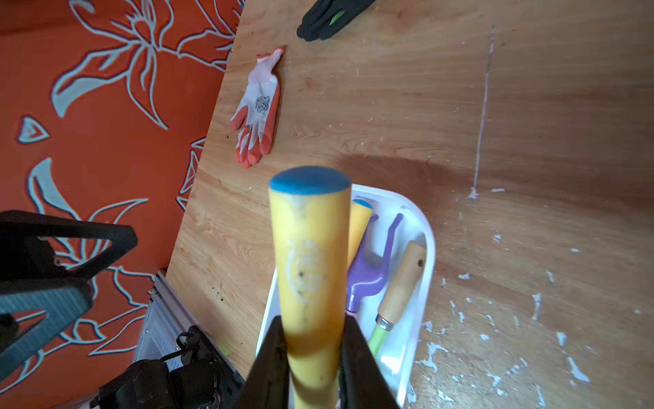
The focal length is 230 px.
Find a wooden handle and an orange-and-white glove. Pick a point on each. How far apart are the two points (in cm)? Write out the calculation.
Wooden handle: pixel (412, 267), depth ≈ 23.1 cm
Orange-and-white glove: pixel (255, 114), depth ≈ 43.9 cm
Offset in the image plane ≈ 30.6 cm
Depth offset = 43.9 - 23.1 = 20.8 cm
Total distance = √(offset in the image plane² + depth offset²) = √(30.6² + 20.8²) = 37.0 cm
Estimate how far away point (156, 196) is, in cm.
55.0
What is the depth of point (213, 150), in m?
0.528
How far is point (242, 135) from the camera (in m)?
0.441
